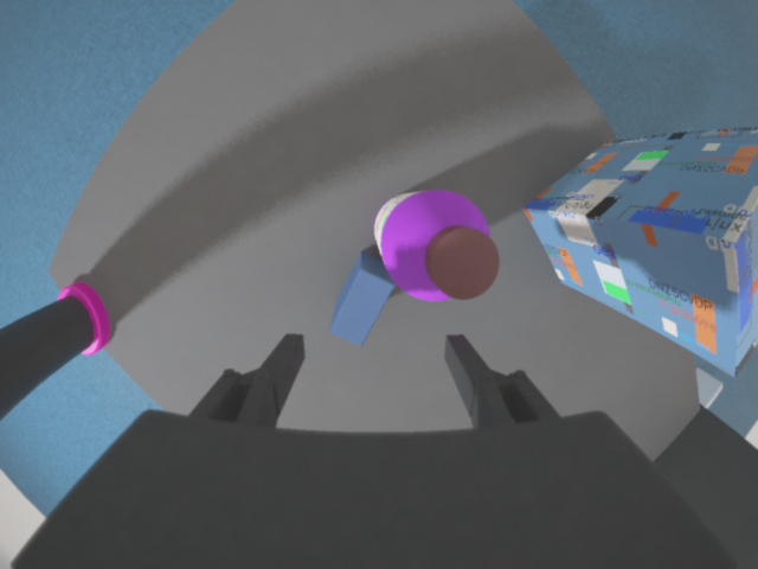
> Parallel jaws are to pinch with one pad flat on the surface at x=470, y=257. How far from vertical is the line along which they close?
About 0°
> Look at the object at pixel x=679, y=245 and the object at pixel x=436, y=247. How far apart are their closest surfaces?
About 8 centimetres
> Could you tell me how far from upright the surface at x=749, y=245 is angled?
About 90°
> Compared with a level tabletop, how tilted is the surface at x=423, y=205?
About 60°
